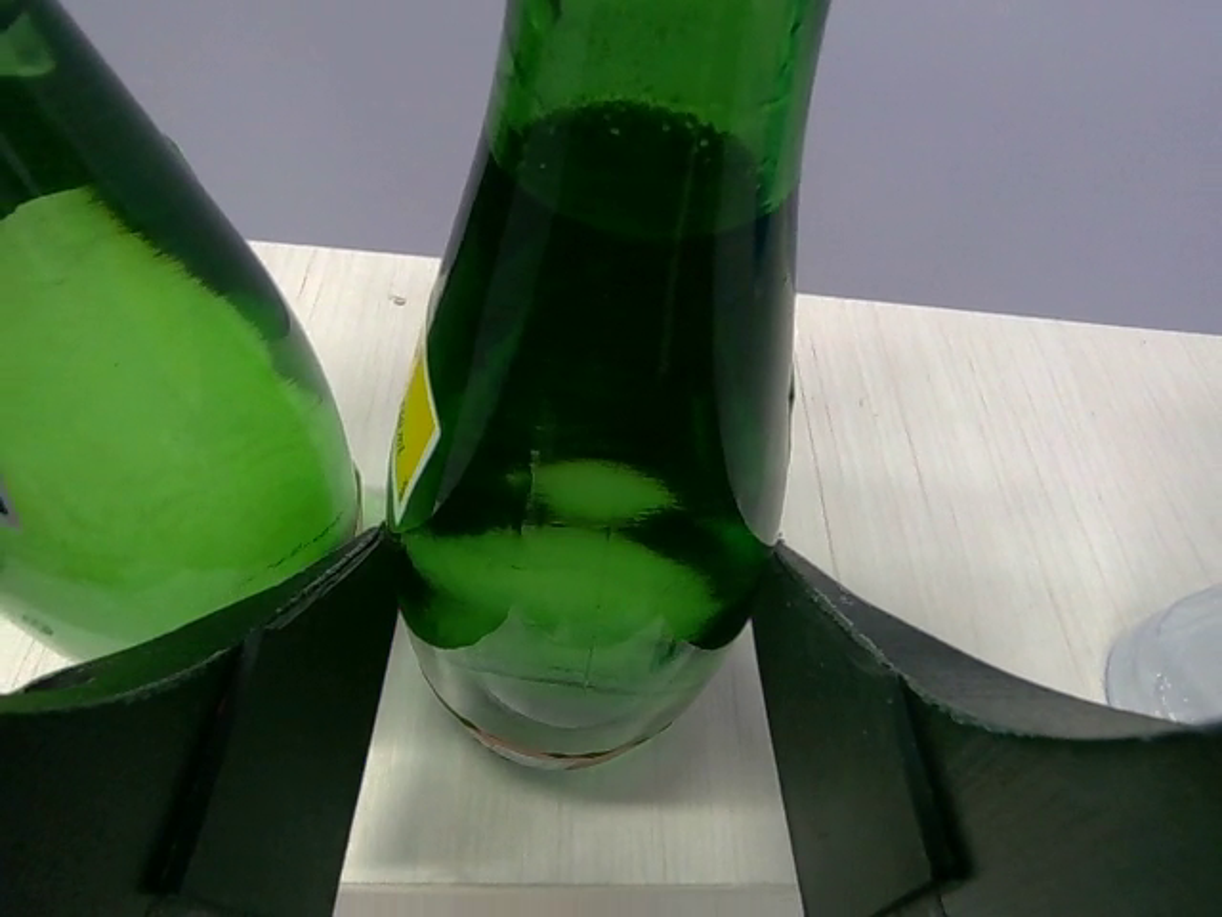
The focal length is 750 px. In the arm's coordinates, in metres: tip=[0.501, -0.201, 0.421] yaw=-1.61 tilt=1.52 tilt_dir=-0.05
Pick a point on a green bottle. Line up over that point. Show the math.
Green bottle: pixel (602, 383)
Spot straight below the gripper: (578, 552)
Offset right in the image ≈ -0.005 m (measured in the arm's xy plane; from this camera angle, the point appears right of the landing spot)
Offset up in the image ≈ -0.012 m (measured in the arm's xy plane; from this camera angle, the point appears above the landing spot)
Image right, in the arm's axes = (cos(yaw), sin(yaw)) = (cos(-1.61), sin(-1.61)) = (-0.039, -0.999)
Image up, in the arm's axes = (-sin(yaw), cos(yaw)) = (0.999, -0.039)
Move = offset right × image right + offset up × image up = -0.005 × (-0.039, -0.999) + (-0.012) × (0.999, -0.039) = (-0.012, 0.005) m
Target = tip + move = (0.501, -0.201) + (-0.012, 0.005) = (0.489, -0.196) m
Distance to move = √((-0.012)² + 0.005²) = 0.013 m
Already lined up (within 0.02 m)? 0.013 < 0.02, so yes
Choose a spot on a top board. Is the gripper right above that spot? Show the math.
Top board: pixel (955, 497)
Spot straight below the gripper: (578, 552)
Offset right in the image ≈ 0.127 m
Offset up in the image ≈ 0.060 m
Image right, in the arm's axes = (cos(yaw), sin(yaw)) = (cos(-1.61), sin(-1.61)) = (-0.039, -0.999)
Image up, in the arm's axes = (-sin(yaw), cos(yaw)) = (0.999, -0.039)
Move = offset right × image right + offset up × image up = 0.127 × (-0.039, -0.999) + 0.060 × (0.999, -0.039) = (0.055, -0.129) m
Target = tip + move = (0.501, -0.201) + (0.055, -0.129) = (0.556, -0.330) m
Distance to move = √(0.055² + (-0.129)²) = 0.140 m
Lined up (within 0.02 m)? 0.140 ≥ 0.02, so no
